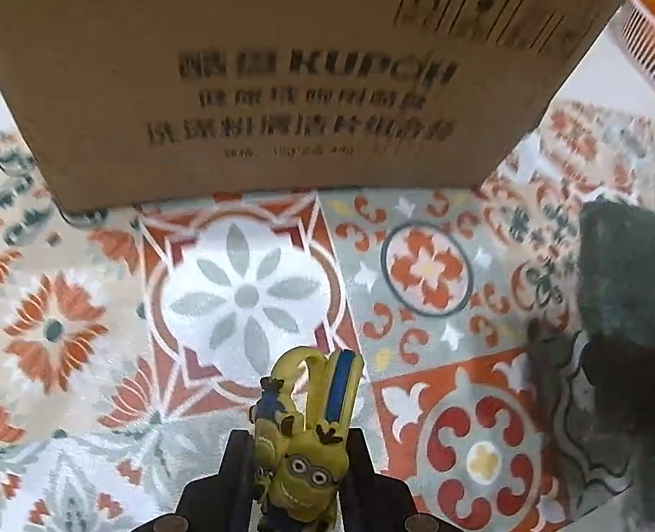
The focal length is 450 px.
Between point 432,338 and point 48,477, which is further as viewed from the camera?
point 432,338

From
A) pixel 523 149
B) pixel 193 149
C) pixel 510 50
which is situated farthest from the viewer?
pixel 523 149

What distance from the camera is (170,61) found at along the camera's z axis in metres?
0.13

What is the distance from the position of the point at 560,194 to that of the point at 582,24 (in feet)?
0.51

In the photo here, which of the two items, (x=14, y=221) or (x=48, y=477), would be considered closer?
(x=48, y=477)

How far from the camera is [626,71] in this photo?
1.369 ft

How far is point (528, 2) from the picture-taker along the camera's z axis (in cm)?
12.8

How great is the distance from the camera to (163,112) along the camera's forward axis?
153mm

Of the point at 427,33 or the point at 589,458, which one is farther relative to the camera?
the point at 589,458

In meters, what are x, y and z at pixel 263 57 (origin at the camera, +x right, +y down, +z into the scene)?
(-0.020, -0.073, 0.141)

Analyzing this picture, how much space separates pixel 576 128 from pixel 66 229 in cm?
37.2

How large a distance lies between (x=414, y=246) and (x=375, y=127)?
0.07m

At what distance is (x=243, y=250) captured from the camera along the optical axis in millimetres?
209

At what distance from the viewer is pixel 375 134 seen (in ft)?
0.63

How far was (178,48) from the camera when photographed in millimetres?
128

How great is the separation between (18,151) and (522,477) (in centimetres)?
33.1

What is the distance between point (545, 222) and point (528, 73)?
0.12 m

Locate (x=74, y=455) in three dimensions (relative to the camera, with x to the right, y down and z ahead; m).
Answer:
(-0.107, 0.077, 0.152)

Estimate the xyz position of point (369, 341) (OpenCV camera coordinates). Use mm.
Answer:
(19, 34, 201)

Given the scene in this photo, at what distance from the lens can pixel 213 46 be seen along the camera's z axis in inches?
5.17

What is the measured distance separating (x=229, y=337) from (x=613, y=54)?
1.850ft

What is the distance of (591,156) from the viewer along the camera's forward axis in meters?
0.31

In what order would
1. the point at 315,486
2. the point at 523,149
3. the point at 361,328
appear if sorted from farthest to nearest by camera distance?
the point at 523,149
the point at 361,328
the point at 315,486
